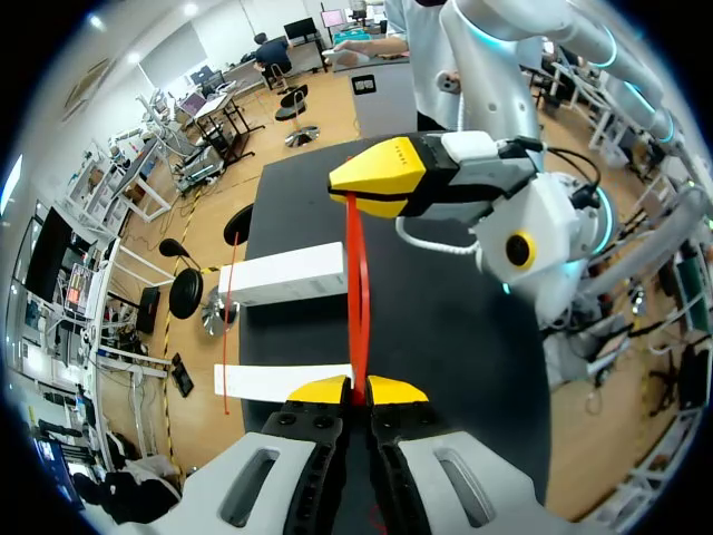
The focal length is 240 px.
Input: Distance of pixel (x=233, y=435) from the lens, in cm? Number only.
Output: 110
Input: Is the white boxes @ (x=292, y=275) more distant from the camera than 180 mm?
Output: yes
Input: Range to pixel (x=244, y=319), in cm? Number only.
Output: 52
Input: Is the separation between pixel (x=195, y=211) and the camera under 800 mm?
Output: no
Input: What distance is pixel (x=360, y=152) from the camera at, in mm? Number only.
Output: 682
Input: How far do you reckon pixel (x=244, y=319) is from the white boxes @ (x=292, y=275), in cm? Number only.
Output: 22
